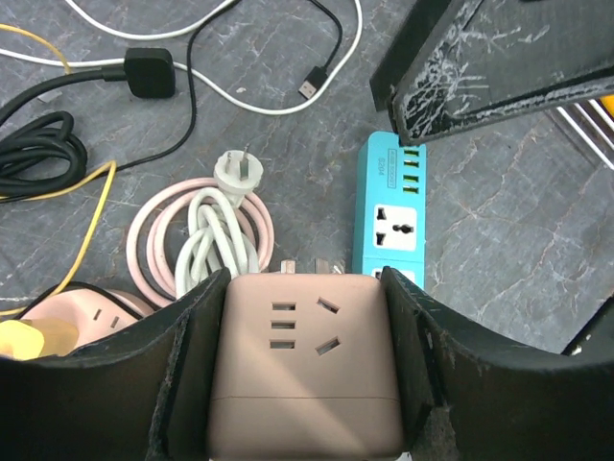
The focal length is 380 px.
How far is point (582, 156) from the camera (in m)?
0.361
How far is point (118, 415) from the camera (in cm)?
6.2
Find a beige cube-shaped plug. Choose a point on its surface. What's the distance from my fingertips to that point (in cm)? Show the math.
Where the fingertips would meet: at (308, 279), depth ≈ 14.9 cm
Beige cube-shaped plug: at (305, 376), depth ≈ 10.7 cm
Ahead = object depth - fingertip depth = 10.7 - 14.9 = -4.2 cm
Right of the fingertips ≈ 0.0 cm
Down from the fingertips ≈ 2.3 cm
Total distance = sqrt(ahead^2 + right^2 + down^2) = sqrt((-4.2)^2 + 0.0^2 + 2.3^2) = 4.8 cm
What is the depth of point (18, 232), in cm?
28.0
